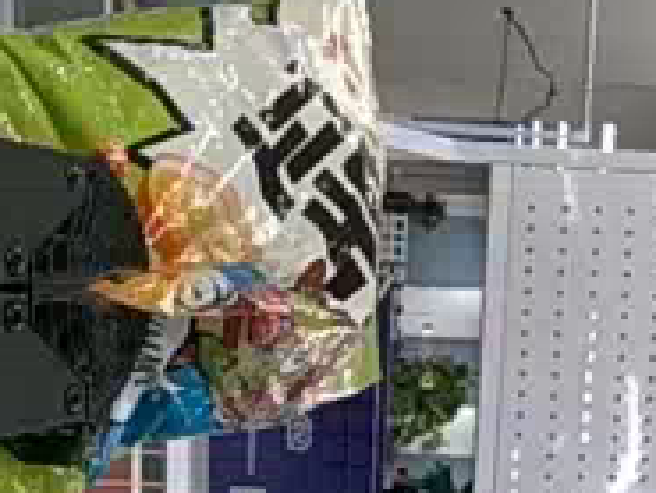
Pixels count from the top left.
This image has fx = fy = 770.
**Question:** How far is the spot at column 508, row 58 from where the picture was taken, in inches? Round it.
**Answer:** About 87 inches.

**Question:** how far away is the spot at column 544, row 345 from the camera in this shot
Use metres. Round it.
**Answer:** About 0.59 metres.

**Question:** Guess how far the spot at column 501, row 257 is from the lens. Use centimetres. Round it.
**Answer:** About 59 centimetres.

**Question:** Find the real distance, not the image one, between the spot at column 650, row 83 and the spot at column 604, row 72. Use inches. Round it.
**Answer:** About 5 inches.

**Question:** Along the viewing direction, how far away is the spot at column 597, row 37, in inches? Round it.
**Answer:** About 85 inches.

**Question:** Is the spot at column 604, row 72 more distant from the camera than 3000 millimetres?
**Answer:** No.

